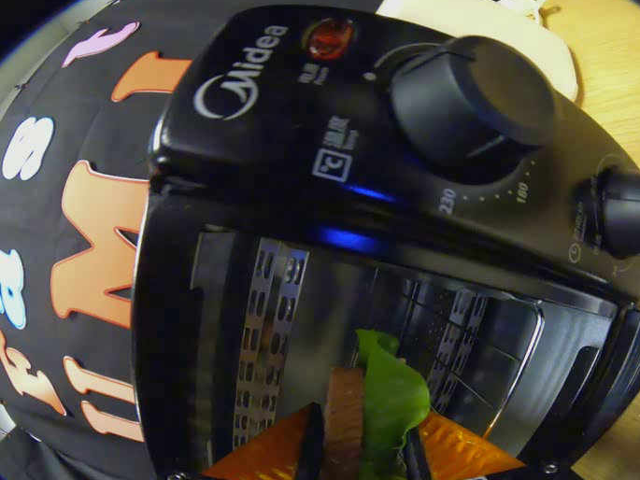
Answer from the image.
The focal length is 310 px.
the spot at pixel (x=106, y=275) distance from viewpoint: 19.3 in
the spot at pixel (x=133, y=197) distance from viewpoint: 19.2 in
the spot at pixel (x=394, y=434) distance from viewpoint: 3.6 in
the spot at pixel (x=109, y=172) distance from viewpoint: 18.7 in
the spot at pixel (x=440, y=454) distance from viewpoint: 2.9 in
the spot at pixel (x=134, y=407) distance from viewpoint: 20.3 in
